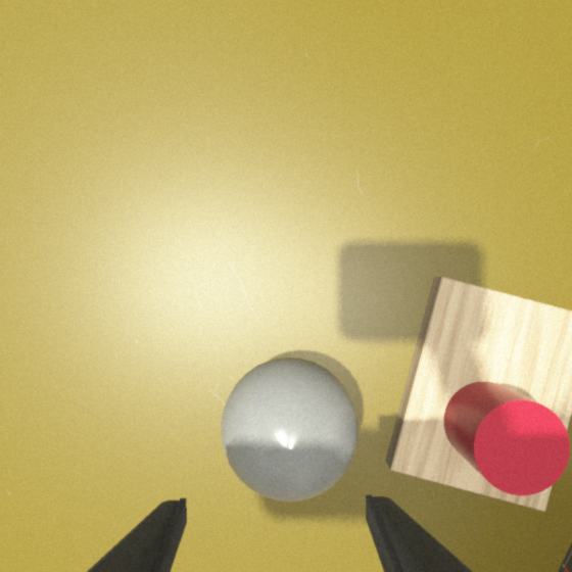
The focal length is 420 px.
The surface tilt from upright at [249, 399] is 39 deg.
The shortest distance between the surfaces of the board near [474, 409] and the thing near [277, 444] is 20mm.
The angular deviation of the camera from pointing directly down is 1 deg.
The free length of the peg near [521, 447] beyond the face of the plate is 24mm.
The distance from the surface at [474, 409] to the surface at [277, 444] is 62mm.
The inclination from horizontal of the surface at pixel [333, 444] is 36 deg.
